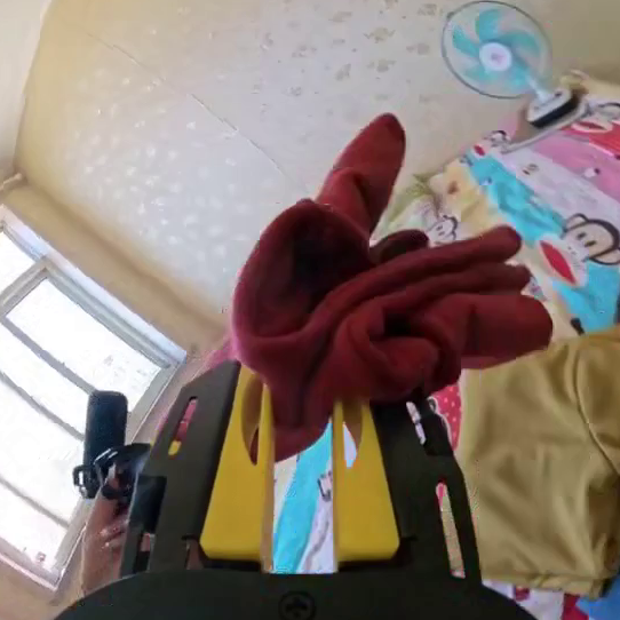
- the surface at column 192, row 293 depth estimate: 233.0 cm.
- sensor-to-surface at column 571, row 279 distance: 47.5 cm.
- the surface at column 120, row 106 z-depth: 150.4 cm.
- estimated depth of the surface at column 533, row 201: 72.3 cm.
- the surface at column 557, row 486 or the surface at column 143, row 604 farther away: The surface at column 557, row 486.
